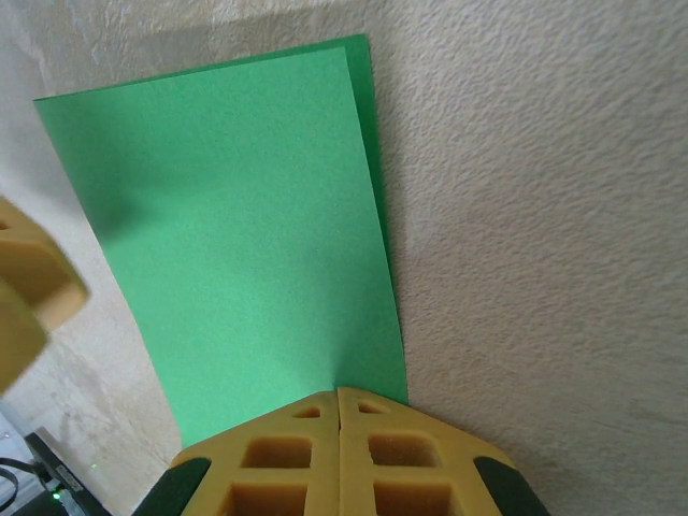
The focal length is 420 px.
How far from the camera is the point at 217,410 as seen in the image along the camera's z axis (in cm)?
13.3

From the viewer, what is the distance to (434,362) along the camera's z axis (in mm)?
73

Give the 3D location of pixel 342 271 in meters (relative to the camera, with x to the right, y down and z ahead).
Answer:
(0.000, 0.003, 0.075)

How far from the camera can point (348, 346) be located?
83mm

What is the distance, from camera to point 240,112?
72mm

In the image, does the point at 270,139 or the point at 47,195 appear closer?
the point at 270,139

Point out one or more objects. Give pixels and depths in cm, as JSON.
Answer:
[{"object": "bench", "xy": [538, 215], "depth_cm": 5.2}]

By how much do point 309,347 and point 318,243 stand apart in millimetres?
27

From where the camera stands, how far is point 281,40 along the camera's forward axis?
2.51 inches

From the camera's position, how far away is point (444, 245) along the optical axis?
0.062 metres

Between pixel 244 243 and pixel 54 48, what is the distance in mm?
72

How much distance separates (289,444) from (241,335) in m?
0.038

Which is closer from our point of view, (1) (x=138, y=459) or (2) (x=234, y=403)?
(2) (x=234, y=403)

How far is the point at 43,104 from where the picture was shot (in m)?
0.114

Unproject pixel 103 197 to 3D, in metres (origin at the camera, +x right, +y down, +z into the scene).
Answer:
(-0.066, -0.016, 0.118)

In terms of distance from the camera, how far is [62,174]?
131 mm

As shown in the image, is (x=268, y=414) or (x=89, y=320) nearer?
(x=268, y=414)

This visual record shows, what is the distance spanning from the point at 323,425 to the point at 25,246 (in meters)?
0.064
